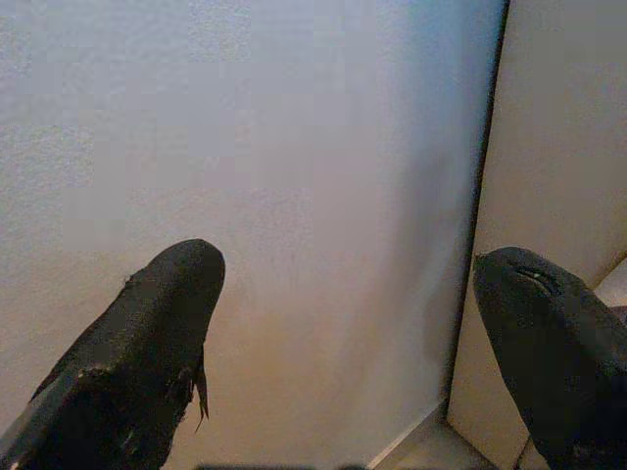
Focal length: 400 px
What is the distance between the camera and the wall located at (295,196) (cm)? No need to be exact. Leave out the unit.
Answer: 28
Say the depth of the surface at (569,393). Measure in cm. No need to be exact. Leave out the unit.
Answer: 7
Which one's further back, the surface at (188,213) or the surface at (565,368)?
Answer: surface at (188,213)
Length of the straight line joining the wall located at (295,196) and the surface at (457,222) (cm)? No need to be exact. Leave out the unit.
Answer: 25
